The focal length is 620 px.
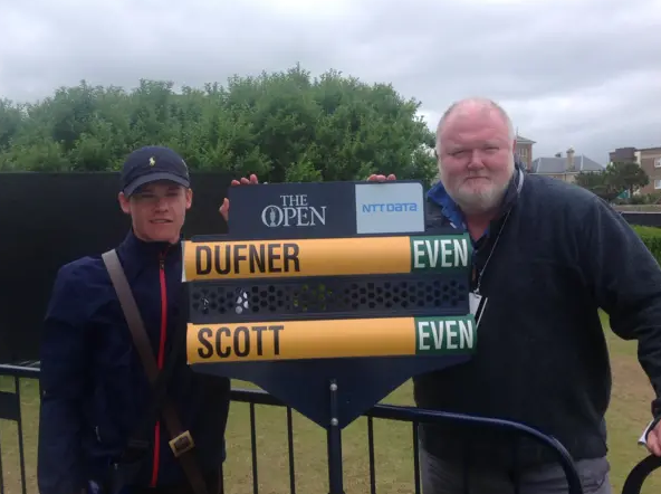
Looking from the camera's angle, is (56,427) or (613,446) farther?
(613,446)

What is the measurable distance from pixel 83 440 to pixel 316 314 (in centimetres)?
104

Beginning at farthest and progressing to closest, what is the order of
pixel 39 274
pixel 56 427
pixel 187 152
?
pixel 187 152 > pixel 39 274 > pixel 56 427

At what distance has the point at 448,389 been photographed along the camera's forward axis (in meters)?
2.11

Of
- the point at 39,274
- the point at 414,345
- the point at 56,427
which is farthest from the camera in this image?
the point at 39,274

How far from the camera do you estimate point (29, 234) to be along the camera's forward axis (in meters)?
6.84

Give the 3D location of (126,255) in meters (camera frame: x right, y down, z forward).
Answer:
(-0.67, 0.03, 2.03)

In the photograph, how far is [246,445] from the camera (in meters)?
5.29

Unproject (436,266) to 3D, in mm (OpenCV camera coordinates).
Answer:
(250, 46, 1460)

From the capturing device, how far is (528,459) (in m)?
2.01

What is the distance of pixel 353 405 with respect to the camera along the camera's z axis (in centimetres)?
152

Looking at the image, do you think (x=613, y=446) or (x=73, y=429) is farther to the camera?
(x=613, y=446)

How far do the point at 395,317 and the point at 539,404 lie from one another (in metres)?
0.84

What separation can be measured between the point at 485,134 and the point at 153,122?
967 cm

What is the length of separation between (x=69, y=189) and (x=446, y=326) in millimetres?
6344

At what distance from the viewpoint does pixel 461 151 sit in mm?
2070

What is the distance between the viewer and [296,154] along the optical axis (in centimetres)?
1059

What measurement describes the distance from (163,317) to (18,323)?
586 cm

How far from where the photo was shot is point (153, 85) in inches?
489

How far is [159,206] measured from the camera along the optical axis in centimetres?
202

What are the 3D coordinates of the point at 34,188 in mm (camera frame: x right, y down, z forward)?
(-3266, -646, 6774)

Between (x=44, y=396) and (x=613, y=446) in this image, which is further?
(x=613, y=446)

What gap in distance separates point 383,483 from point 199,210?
423 cm
